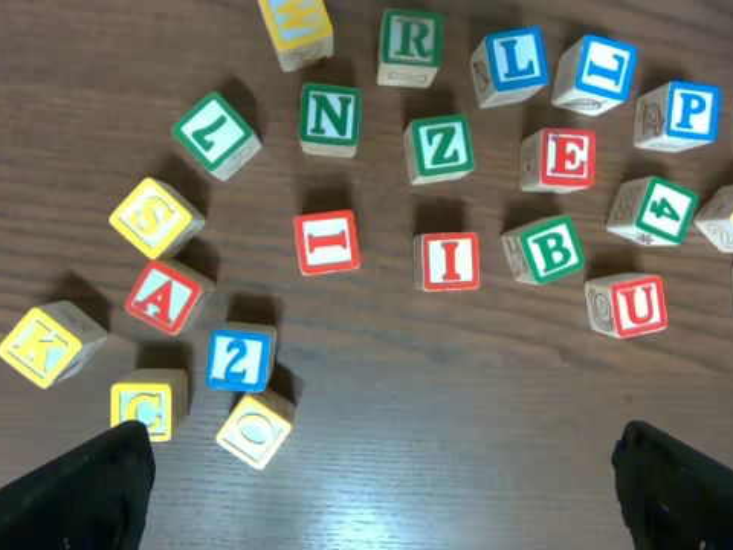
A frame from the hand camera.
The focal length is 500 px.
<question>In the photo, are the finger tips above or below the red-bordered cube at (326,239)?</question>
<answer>Below</answer>
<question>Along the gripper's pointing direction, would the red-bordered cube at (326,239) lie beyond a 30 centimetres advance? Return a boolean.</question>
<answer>False</answer>
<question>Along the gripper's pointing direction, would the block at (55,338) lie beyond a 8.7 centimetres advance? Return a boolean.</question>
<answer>True</answer>
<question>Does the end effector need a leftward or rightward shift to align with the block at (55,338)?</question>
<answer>left</answer>
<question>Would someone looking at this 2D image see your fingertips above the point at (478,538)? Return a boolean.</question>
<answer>True</answer>
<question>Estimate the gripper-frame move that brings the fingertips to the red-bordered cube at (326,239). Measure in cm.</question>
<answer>left by 2.7, down by 2.3, forward by 16.5</answer>
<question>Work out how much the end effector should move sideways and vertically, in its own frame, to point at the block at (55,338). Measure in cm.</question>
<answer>left by 15.9, down by 6.2</answer>
